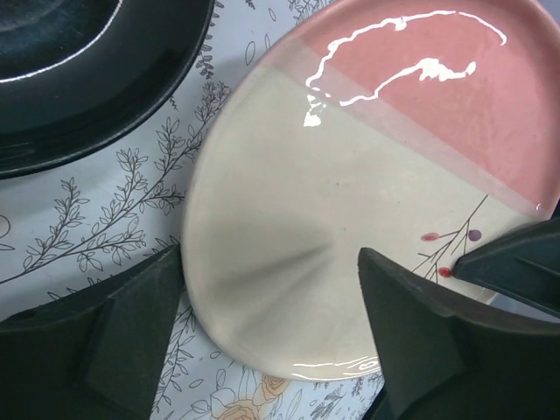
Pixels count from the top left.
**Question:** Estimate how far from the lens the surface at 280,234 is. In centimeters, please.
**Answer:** 15cm

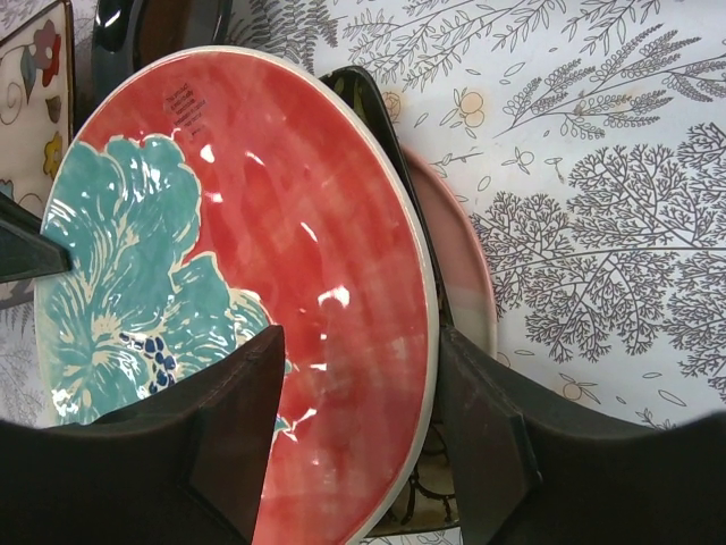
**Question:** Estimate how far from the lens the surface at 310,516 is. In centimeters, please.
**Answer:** 16cm

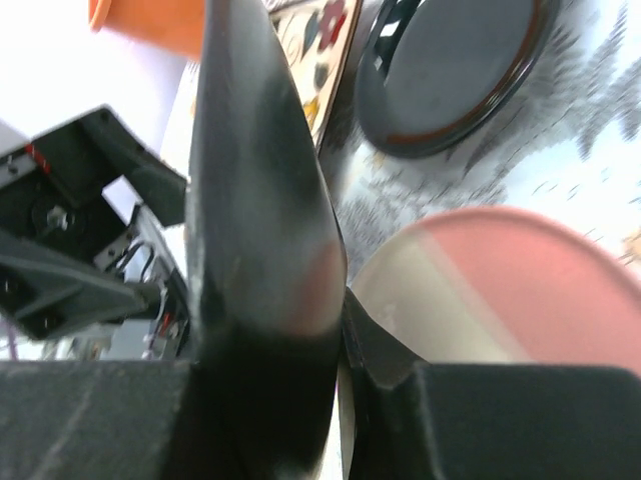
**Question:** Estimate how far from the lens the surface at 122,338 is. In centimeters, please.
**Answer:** 81cm

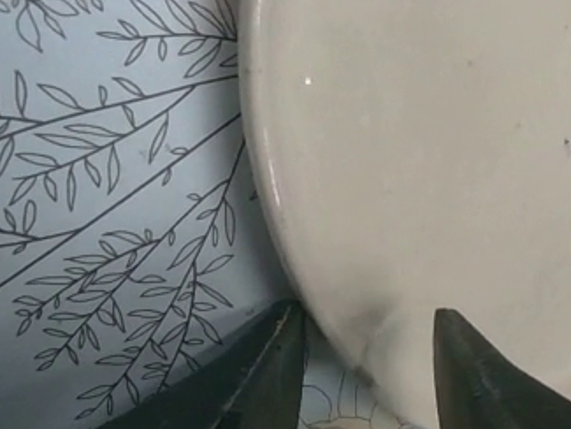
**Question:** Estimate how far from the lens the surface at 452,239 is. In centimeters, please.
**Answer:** 17cm

